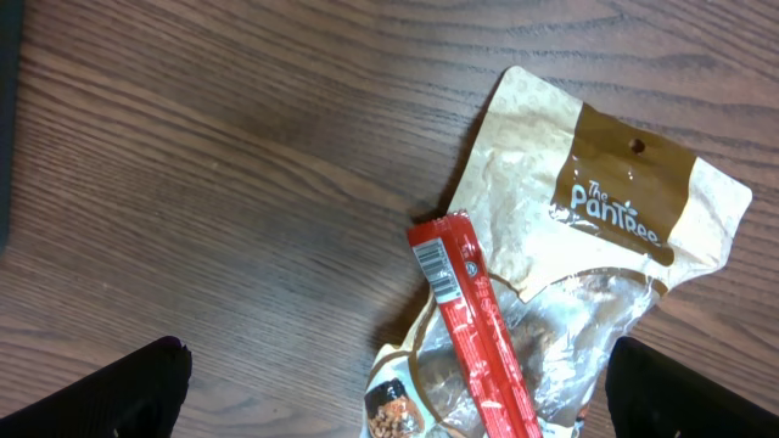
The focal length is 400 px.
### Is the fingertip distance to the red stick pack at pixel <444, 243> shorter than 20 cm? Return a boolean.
True

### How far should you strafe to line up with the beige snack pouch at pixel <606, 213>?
Best guess: 10.6 cm to the right.

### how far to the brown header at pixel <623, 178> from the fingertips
16.1 cm.

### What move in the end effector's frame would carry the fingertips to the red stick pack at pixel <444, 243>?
It's 2.8 cm to the right, 2.8 cm down and 10.5 cm forward.

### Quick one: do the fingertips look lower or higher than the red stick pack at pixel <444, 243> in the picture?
In the picture, the fingertips appear lower than the red stick pack at pixel <444, 243>.

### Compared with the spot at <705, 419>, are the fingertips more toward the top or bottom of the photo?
The fingertips are nearer the top of the photo than the spot at <705, 419>.

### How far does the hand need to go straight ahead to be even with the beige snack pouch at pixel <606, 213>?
It's 10.3 cm.

